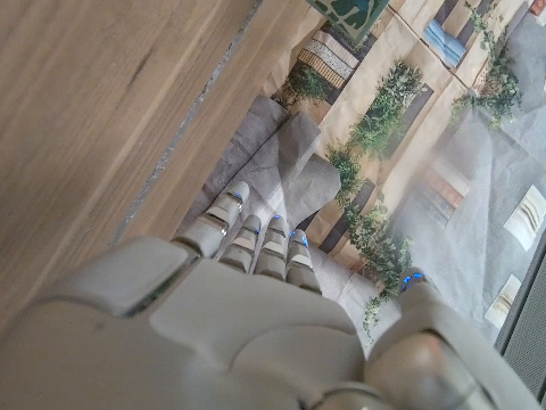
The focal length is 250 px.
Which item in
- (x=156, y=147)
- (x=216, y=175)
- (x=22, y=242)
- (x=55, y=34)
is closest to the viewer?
(x=55, y=34)

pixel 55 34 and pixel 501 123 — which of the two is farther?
pixel 501 123

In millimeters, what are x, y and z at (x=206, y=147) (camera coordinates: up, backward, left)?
(86, -429, 107)

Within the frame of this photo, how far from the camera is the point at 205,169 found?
0.496 m

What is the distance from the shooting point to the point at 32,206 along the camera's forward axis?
16.9 cm

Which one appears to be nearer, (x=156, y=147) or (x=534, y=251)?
(x=156, y=147)

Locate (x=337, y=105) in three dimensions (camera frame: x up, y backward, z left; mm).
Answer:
(209, -576, -148)

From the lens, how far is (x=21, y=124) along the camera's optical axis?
135mm

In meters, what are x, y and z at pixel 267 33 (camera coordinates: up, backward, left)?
(0.250, -0.413, 0.006)

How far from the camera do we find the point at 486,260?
606mm

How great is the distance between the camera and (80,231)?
0.229 m

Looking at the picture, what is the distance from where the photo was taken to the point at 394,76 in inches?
23.86

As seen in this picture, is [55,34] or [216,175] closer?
[55,34]

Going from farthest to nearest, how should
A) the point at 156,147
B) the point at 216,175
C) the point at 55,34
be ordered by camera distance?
1. the point at 216,175
2. the point at 156,147
3. the point at 55,34

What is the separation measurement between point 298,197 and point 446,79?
0.460 metres

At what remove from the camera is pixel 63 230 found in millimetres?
207

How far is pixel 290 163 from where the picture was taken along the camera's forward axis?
0.584 metres

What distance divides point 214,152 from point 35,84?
1.195 feet

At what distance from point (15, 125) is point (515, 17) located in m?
1.041

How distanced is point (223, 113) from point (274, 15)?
15.6 cm

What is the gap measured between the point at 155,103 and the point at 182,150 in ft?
0.380

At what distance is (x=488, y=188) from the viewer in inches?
23.93

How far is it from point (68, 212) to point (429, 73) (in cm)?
73.7
